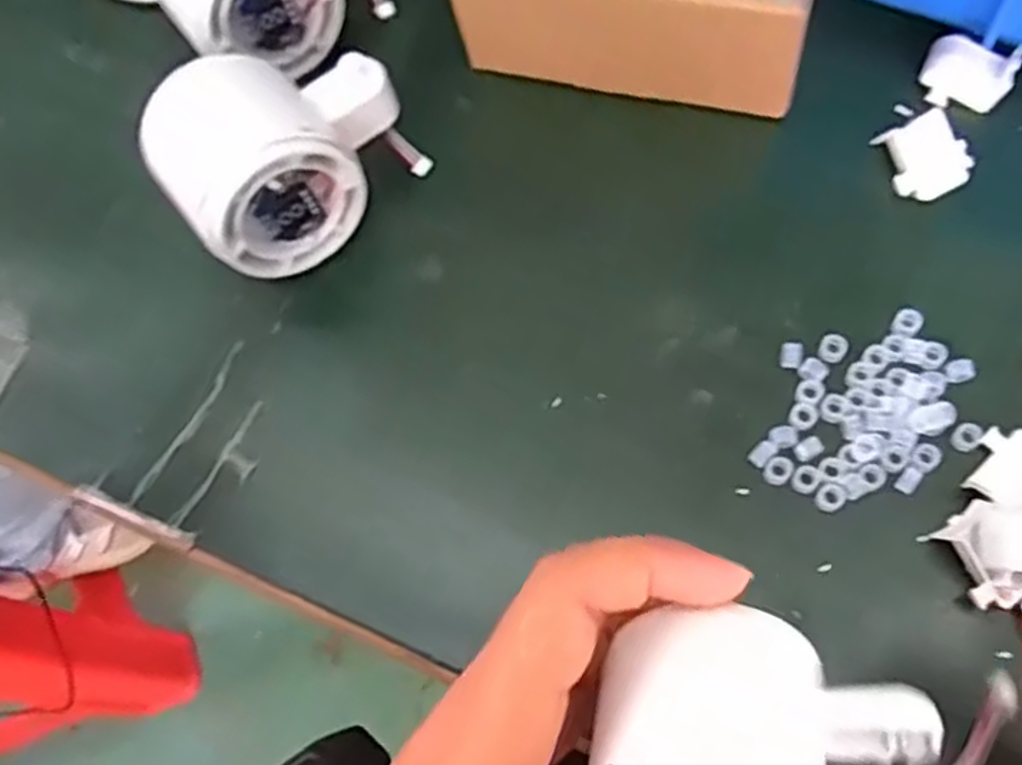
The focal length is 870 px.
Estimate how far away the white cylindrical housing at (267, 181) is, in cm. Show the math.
Opposite edges: (143, 163), (432, 163)
True size: about 10.2 cm
Size in the image = 432 - 143 = 289 px
Distance = focal length * true size / size in the image = 870 * 10.2 / 289 = 30.7 cm
